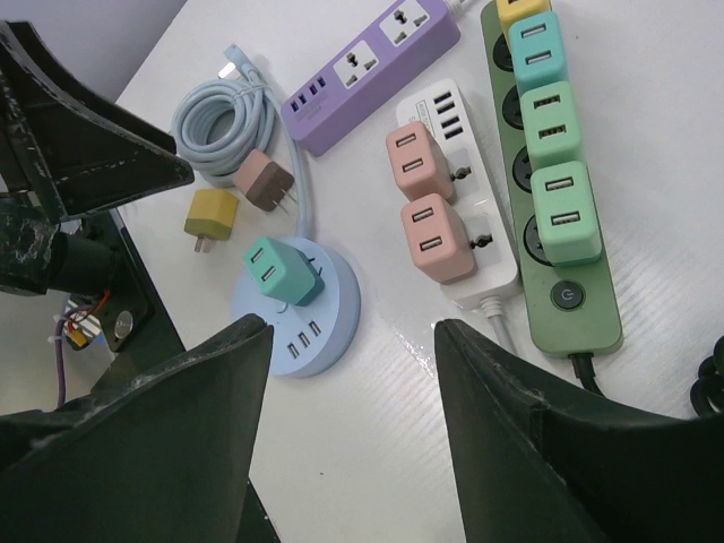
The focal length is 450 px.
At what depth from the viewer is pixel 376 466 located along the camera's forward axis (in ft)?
0.988

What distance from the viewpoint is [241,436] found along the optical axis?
0.373ft

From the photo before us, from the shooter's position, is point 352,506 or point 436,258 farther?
point 352,506

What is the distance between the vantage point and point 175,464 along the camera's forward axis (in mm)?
73

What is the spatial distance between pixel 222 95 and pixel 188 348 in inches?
9.69

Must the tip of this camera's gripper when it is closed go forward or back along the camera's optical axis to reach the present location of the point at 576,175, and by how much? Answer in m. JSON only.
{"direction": "forward", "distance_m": 0.058}

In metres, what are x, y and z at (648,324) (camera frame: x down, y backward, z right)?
(0.031, -0.243, 0.160)

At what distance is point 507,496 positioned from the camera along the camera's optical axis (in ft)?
0.255

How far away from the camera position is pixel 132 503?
6.3cm

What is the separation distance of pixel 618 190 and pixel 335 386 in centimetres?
23.0

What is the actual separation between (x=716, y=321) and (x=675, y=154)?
0.098m

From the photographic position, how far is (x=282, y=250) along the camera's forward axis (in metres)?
0.305

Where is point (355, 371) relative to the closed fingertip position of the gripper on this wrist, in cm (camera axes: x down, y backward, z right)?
(5.7, -17.7, 0.0)

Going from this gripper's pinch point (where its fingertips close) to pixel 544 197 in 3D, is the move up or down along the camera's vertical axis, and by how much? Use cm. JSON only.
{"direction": "up", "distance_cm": 5.2}

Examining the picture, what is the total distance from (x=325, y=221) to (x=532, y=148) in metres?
0.193

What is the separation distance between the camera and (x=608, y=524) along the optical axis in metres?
0.053

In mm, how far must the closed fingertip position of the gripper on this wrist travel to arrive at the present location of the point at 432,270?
107

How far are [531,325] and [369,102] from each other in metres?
0.225

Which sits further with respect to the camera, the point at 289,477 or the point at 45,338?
the point at 45,338

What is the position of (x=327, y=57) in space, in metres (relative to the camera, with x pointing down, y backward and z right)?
(-0.201, -0.423, -0.030)

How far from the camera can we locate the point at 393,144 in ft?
0.869

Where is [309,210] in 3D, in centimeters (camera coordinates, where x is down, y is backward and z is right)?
(-4.9, -38.6, -4.3)

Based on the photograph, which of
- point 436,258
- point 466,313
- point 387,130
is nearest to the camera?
point 436,258

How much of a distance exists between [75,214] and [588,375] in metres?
0.306

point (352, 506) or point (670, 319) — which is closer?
point (670, 319)

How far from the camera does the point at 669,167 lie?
0.256 m

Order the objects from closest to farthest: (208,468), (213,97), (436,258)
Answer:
1. (208,468)
2. (436,258)
3. (213,97)
